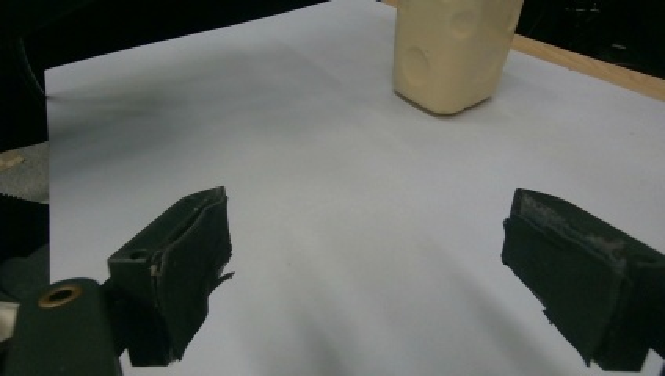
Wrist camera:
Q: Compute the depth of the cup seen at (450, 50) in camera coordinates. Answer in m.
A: 0.264 m
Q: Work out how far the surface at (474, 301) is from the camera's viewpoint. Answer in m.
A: 0.183 m
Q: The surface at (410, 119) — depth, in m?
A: 0.314 m
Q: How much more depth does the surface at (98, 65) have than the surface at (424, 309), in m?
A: 0.269 m
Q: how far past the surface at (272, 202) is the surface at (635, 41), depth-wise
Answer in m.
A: 1.227 m
